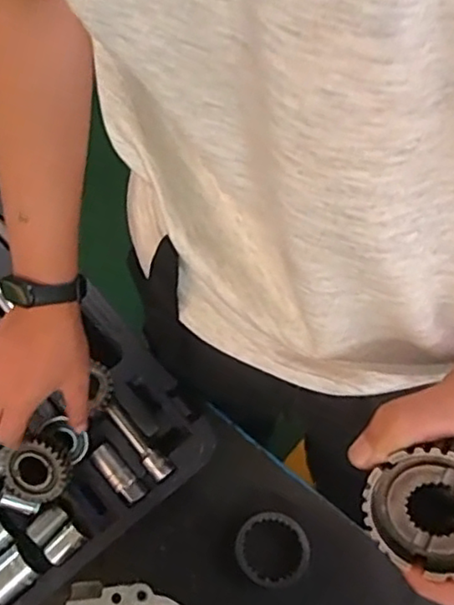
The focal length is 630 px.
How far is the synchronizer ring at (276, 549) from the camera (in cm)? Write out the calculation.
Edges: (234, 549), (311, 549)
True size ≈ 7.7 cm
Size in the image = 311 - 234 = 77 px
Distance = focal length · true size / size in the image = 630 · 7.7 / 77 = 63.0 cm
